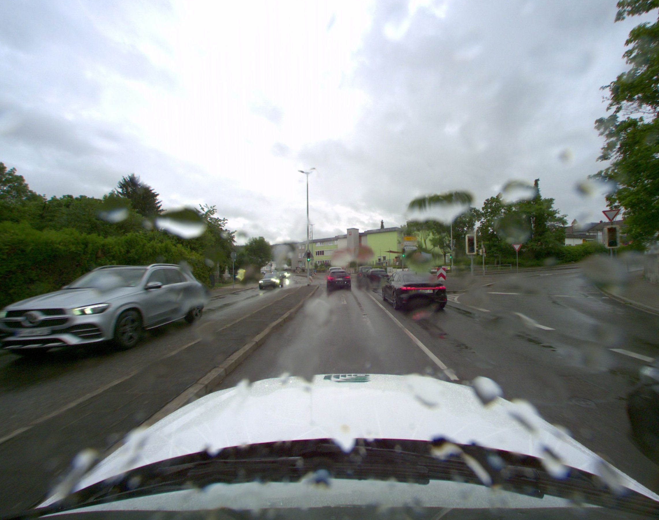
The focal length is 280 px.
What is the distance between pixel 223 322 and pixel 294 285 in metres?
20.3

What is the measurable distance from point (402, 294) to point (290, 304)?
4250 millimetres

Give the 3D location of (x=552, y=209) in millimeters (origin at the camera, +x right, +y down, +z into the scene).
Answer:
(37115, -8244, 45172)

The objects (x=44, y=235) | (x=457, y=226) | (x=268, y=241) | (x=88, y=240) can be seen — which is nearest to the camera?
(x=44, y=235)

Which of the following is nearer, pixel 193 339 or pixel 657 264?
pixel 193 339

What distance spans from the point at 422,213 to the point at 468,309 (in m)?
43.2

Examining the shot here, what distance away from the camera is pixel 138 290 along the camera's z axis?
21.2ft

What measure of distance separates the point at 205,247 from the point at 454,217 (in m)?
42.7

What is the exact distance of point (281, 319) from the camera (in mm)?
7854

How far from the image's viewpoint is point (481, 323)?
7317 mm

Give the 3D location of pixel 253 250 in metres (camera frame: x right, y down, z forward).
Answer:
(-15.11, -1.80, 57.34)

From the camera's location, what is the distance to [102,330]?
5.74 m

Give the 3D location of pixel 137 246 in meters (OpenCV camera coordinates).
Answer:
(-9.81, -0.68, 14.90)

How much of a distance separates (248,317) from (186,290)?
195 cm

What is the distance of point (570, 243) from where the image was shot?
57.6 metres

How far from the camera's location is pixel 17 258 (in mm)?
9492

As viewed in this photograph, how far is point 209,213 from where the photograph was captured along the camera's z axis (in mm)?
43143

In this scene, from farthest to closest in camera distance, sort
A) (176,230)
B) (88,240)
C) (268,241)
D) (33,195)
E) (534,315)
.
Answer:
(268,241), (33,195), (176,230), (88,240), (534,315)

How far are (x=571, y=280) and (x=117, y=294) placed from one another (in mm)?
27057

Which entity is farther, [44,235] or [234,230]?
[234,230]

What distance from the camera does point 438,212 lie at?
171 feet

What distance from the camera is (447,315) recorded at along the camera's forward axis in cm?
873

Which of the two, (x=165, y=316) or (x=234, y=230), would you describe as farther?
(x=234, y=230)
